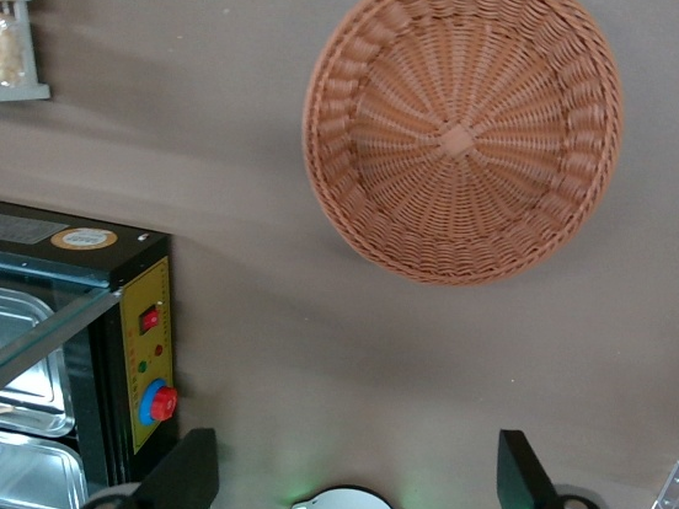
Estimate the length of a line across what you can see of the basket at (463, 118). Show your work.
Physical size: about 29.1 cm
Edges: (304, 134), (620, 134)
Size in the image = 620 - 304 = 316 px
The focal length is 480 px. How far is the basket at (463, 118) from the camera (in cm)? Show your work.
Distance from the camera = focal length * physical size / size in the image = 480 * 29.1 / 316 = 44.2 cm
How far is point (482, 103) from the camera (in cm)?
46.7
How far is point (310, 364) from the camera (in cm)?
63.2
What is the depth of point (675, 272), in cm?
53.3
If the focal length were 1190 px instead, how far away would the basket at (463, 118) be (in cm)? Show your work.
Distance from the camera = focal length * physical size / size in the image = 1190 * 29.1 / 316 = 109.6 cm
